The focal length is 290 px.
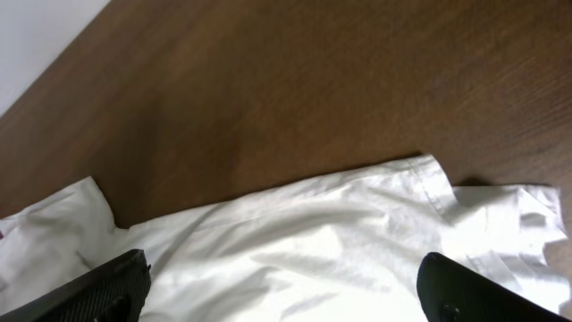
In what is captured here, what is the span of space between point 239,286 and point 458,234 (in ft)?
0.691

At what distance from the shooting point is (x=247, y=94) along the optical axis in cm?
30.7

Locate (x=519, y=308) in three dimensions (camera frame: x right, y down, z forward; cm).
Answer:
(4.9, 3.1, 5.9)

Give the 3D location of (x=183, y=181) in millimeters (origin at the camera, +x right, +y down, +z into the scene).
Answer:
(-111, 24, 323)

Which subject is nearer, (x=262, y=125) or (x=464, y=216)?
(x=464, y=216)

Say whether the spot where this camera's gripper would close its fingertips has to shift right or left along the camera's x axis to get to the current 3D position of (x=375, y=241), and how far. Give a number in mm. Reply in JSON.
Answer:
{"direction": "right", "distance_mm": 84}

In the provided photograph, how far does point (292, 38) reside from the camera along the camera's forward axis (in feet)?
0.970

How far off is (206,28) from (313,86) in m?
0.144

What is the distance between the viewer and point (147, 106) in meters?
0.343

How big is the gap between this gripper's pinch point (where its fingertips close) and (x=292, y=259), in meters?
0.197

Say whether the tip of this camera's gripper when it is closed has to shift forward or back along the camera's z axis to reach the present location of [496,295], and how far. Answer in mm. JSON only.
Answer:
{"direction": "back", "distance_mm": 30}

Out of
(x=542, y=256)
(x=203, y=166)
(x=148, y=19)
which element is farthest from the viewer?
(x=148, y=19)

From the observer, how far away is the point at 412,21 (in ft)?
0.864

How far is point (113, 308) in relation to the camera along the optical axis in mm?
78

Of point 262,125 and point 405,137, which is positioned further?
point 262,125

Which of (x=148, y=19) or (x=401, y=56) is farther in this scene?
(x=148, y=19)

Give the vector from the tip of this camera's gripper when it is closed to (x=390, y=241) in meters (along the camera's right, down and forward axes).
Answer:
(0.095, 0.038, 0.163)

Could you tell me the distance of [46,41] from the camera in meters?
0.367

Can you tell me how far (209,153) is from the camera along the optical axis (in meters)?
0.316

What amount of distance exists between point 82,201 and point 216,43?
0.257m

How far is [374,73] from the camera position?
0.270 meters

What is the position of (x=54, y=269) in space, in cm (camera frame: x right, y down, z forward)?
(-28.7, 13.7, 35.9)

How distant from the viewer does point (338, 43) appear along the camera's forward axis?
0.282 meters

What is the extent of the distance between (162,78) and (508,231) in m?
0.376

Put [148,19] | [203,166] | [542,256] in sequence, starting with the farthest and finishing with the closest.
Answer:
[148,19], [203,166], [542,256]

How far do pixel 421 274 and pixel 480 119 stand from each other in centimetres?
20.4

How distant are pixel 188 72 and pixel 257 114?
3.97 inches
